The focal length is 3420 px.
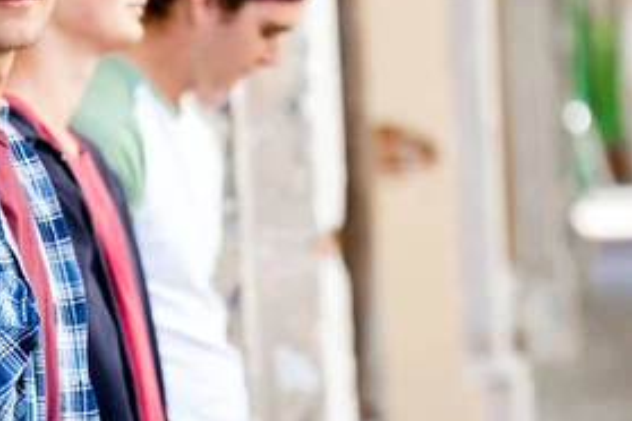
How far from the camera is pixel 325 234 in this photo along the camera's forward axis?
8.24 m

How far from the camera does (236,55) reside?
562cm

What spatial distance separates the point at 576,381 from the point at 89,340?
14.2 m

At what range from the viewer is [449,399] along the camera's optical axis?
12496 mm

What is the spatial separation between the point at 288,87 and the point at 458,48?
17.8 ft

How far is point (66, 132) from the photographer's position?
4.53 meters

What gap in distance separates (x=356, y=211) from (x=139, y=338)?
495cm

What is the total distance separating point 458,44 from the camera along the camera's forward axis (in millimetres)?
13524

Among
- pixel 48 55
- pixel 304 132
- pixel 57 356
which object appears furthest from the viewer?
pixel 304 132

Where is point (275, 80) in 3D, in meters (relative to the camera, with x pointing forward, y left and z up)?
(8.11, 0.10, 0.31)

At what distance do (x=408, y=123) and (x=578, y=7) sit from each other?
21.9 meters

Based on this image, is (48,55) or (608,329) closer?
(48,55)

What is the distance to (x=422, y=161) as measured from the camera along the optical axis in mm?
12807

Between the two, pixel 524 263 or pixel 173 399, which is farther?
pixel 524 263

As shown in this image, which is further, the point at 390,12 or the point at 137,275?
the point at 390,12

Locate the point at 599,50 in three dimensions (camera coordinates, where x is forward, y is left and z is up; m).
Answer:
(41.17, -3.41, 1.92)

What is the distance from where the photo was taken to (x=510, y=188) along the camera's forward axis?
18.7m

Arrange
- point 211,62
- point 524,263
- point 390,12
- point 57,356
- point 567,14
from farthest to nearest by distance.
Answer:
point 567,14 > point 524,263 > point 390,12 > point 211,62 > point 57,356

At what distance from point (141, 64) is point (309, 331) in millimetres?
2662

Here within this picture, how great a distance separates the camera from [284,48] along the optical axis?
8.14 meters

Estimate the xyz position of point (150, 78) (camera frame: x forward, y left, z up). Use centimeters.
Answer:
(551, 27, 21)

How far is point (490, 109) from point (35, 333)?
10.4 metres

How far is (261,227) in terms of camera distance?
8.12 meters
